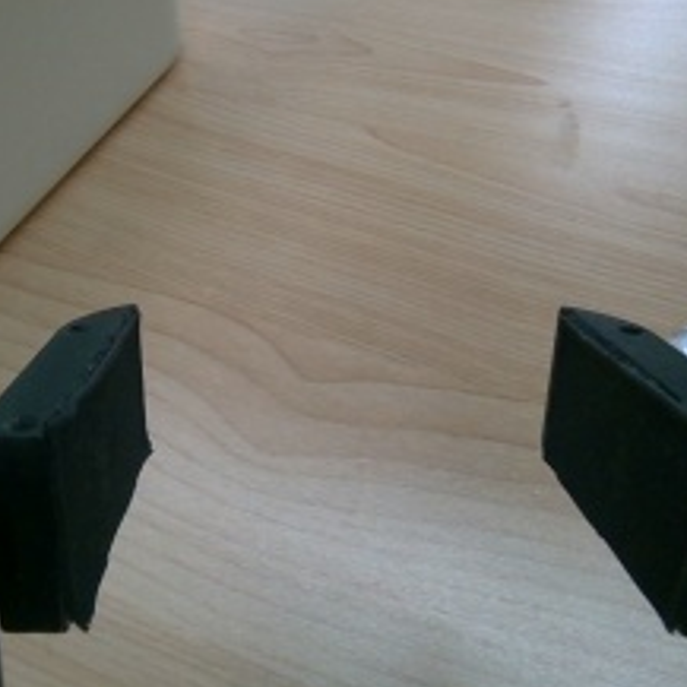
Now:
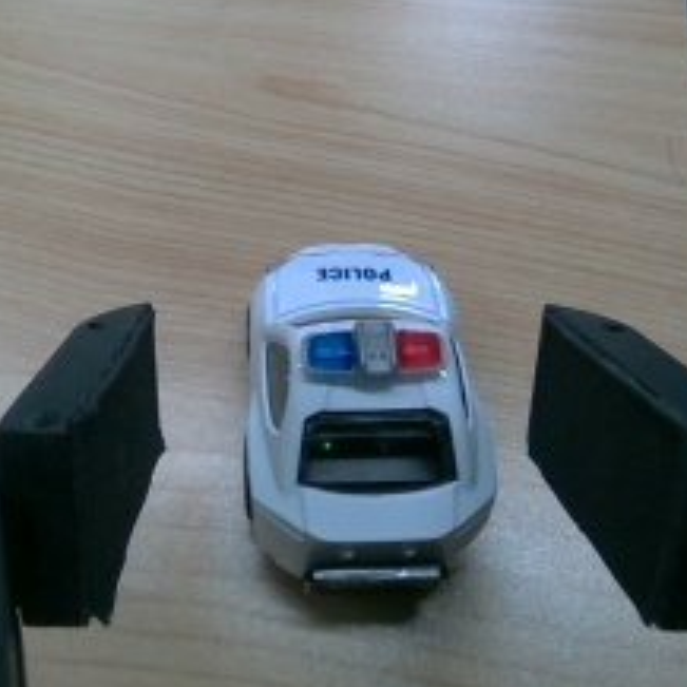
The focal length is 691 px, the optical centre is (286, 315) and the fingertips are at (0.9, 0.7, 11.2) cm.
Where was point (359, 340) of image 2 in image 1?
out of view
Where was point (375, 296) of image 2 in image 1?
out of view
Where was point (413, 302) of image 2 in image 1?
out of view
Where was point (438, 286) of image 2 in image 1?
out of view
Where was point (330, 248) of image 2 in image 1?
out of view
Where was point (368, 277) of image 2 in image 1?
out of view
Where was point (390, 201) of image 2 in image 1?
out of view
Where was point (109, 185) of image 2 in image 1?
[505, 258]
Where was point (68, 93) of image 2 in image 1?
[460, 184]
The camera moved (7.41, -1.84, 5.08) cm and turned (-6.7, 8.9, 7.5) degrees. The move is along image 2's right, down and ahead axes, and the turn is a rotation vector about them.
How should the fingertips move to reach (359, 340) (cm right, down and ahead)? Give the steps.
In image 1: out of view, so can't triangulate
Estimated depth ≈ 10.3 cm
Right of the camera = (x − centre x) × depth ÷ focal length = (359 − 286) × 10.3 ÷ 691 = 1.1 cm
Down from the camera = (y − centre y) × depth ÷ focal length = (340 − 315) × 10.3 ÷ 691 = 0.4 cm
Offset = (right, down, depth) − fingertips = (1.1, 0.4, 10.3) − (0.9, 0.7, 11.2) = (0.2, -0.3, -0.9) cm
Between the fingers? yes
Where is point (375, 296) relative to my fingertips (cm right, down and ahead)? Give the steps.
In image 1: out of view, so can't triangulate
Estimated depth ≈ 12.9 cm
Right of the camera = (x − centre x) × depth ÷ focal length = (375 − 286) × 12.9 ÷ 691 = 1.7 cm
Down from the camera = (y − centre y) × depth ÷ focal length = (296 − 315) × 12.9 ÷ 691 = -0.4 cm
Offset = (right, down, depth) − fingertips = (1.7, -0.4, 12.9) − (0.9, 0.7, 11.2) = (0.8, -1.1, 1.7) cm
Between the fingers? no
